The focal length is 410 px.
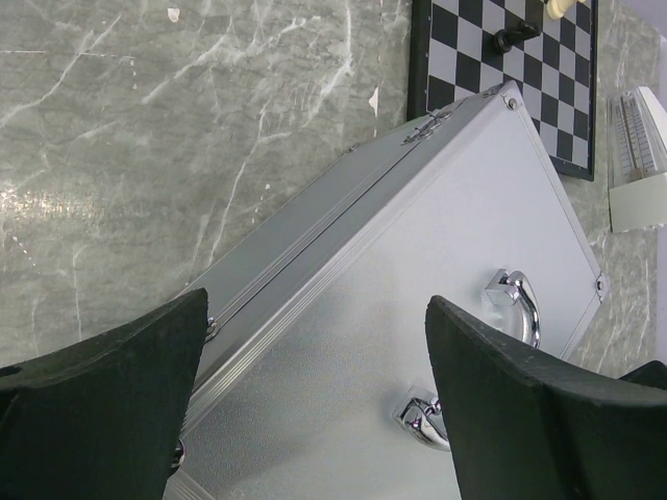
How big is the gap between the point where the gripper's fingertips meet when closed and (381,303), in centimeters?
3.6

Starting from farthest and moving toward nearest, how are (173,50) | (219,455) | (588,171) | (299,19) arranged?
1. (588,171)
2. (299,19)
3. (173,50)
4. (219,455)

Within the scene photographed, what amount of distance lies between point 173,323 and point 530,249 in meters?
0.193

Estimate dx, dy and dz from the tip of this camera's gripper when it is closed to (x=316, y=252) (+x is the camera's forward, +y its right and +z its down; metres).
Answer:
(0.023, -0.001, -0.018)

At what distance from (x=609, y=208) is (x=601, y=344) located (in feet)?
0.648

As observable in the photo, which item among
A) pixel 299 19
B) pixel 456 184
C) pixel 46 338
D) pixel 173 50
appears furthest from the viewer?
pixel 299 19

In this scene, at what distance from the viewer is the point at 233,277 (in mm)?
217

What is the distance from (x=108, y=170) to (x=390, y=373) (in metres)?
0.217

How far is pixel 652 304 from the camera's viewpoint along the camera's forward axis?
666 millimetres

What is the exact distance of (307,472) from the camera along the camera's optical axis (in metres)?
0.153

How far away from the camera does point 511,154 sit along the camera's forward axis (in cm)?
22.1

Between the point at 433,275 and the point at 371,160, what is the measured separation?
0.090m

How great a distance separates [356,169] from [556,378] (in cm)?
19.5

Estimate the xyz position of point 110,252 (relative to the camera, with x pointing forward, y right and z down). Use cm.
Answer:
(26.1, -14.2, 0.0)

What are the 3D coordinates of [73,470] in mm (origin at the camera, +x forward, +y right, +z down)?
(74, -47, 40)

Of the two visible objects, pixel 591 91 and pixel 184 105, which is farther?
pixel 591 91

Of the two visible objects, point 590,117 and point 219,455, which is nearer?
point 219,455

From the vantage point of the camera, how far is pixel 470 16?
41.1 cm

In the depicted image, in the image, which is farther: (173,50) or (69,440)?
(173,50)

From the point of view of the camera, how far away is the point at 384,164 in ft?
0.730

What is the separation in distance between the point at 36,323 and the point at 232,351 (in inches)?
6.78

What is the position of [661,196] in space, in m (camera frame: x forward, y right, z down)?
(0.529, 0.432, -0.074)

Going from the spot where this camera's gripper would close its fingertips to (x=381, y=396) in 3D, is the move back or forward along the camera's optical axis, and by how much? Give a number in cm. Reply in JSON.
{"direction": "forward", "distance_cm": 2.3}

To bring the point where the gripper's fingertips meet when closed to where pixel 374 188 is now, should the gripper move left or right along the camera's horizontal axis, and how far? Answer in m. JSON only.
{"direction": "right", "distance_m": 0.026}

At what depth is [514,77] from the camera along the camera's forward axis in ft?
1.464

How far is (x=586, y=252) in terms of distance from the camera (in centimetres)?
25.8

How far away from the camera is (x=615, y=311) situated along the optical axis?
599 mm
